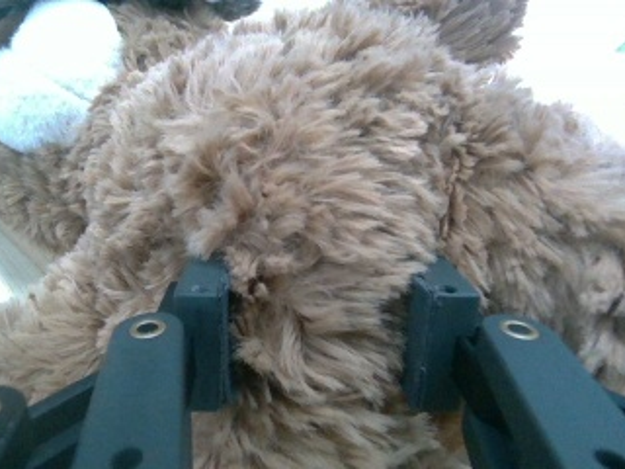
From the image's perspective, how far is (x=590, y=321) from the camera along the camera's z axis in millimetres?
89

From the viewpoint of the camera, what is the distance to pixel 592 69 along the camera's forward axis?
1.160 ft

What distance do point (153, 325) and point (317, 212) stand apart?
0.120 ft

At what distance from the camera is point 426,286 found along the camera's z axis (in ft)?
0.254

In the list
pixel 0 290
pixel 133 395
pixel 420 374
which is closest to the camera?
pixel 133 395

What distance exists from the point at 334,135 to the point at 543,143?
0.046 metres

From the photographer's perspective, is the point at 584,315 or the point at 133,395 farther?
the point at 584,315

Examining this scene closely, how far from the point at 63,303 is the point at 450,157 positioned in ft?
0.313

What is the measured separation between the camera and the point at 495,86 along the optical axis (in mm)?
101

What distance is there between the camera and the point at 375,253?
8.2 cm

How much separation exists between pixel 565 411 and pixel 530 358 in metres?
0.010

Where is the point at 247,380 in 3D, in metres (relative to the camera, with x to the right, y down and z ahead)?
(-0.013, 0.028, 0.081)

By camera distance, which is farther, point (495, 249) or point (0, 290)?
point (0, 290)

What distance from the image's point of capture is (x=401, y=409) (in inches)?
3.26

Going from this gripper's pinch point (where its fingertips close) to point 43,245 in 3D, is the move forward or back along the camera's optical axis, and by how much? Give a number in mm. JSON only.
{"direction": "forward", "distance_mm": 101}

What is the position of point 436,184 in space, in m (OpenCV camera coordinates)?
(0.025, -0.010, 0.091)

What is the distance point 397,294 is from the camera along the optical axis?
82mm

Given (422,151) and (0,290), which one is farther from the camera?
(0,290)

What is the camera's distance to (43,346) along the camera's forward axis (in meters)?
0.091

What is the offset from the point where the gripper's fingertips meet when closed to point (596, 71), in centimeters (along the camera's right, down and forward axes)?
(22.2, -13.3, 23.9)

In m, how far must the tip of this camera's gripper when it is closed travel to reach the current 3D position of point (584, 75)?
0.340

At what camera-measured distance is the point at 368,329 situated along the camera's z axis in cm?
8.2

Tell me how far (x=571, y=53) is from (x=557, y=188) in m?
0.362

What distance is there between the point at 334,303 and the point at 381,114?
40mm

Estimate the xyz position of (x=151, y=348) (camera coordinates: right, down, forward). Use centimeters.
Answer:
(-2.4, 1.7, 6.1)

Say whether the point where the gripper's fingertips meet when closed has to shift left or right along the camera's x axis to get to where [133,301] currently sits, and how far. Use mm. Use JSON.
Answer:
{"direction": "left", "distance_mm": 37}

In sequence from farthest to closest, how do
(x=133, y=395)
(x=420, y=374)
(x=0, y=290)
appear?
(x=0, y=290)
(x=420, y=374)
(x=133, y=395)
